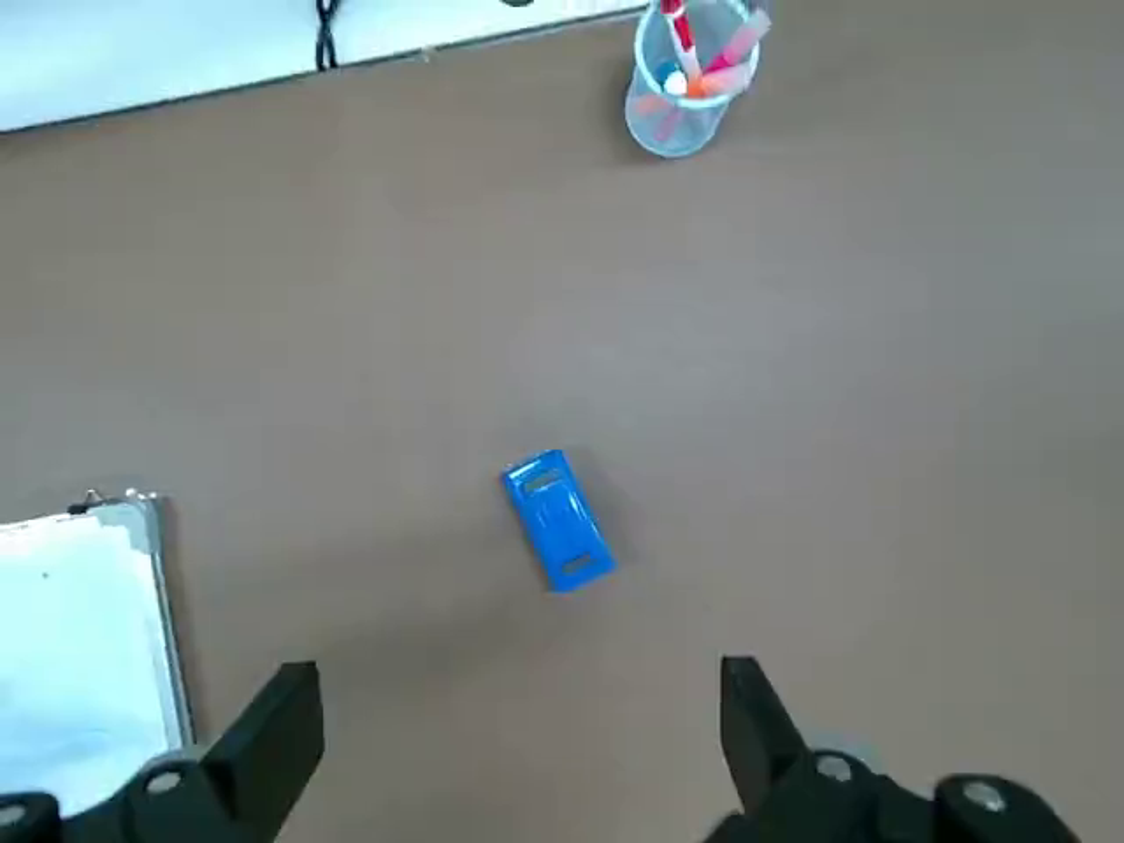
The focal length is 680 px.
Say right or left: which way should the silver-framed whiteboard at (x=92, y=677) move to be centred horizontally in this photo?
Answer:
right
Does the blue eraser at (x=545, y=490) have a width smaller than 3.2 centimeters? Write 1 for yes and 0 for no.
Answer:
0
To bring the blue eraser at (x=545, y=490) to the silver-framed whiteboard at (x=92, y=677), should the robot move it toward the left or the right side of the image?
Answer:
left
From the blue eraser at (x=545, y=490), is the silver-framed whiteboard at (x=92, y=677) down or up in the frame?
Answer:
down
